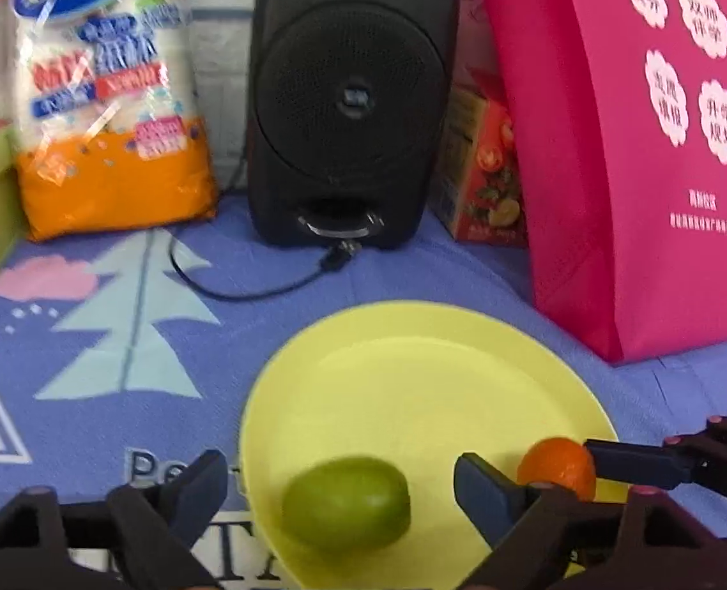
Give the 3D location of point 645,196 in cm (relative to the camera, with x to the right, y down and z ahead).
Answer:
(17.7, -6.6, 25.9)

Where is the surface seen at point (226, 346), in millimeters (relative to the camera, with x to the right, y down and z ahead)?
(-72, 27, 244)

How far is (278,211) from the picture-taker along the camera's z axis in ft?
1.015

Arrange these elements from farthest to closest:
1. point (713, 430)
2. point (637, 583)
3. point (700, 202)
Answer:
point (700, 202) → point (713, 430) → point (637, 583)

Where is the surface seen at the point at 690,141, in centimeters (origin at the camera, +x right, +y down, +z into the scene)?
(25.1, -12.5, 29.0)

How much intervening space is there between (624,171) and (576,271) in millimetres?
68

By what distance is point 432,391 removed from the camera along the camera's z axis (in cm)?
24.3

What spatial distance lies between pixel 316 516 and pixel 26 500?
9.5 centimetres

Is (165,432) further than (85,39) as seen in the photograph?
No

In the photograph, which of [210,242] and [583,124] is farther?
[210,242]

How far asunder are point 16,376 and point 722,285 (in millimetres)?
503

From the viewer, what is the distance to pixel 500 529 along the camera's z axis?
10.2 cm

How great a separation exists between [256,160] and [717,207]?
0.359 metres

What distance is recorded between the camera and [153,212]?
12.06 inches

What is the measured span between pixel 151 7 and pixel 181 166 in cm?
11.9

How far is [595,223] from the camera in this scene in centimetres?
24.7

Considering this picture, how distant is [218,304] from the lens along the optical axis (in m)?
0.268

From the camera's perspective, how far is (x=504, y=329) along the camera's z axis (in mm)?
265

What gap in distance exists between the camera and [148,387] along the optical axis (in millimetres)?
212

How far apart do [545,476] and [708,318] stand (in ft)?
0.861

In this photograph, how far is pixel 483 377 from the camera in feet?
0.846

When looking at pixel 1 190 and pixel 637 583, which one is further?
pixel 1 190

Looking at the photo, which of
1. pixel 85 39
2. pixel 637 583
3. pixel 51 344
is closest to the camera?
pixel 637 583
